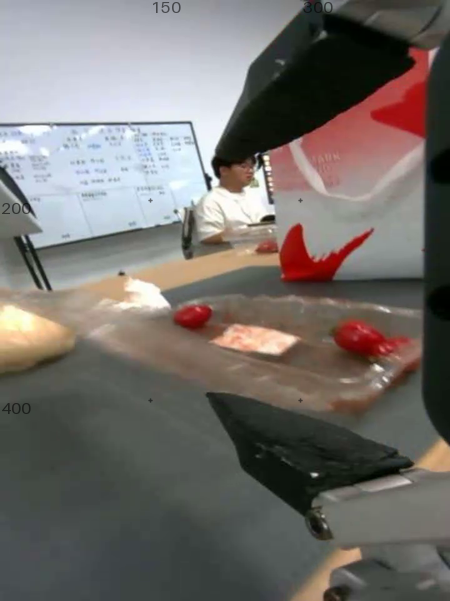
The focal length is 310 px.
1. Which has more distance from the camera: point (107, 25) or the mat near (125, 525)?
point (107, 25)
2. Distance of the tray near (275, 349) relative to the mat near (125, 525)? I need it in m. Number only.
0.14
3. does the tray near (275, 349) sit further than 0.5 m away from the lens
no
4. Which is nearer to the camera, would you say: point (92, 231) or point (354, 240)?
point (354, 240)
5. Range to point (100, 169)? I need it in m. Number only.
2.65
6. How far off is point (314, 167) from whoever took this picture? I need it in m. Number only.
0.32
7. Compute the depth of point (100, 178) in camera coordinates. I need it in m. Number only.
2.68
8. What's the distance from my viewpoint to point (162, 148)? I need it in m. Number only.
2.89
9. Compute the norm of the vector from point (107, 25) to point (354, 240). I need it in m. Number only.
3.04
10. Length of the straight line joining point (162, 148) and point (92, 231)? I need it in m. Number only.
0.95
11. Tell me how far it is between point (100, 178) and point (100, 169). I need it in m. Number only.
0.07
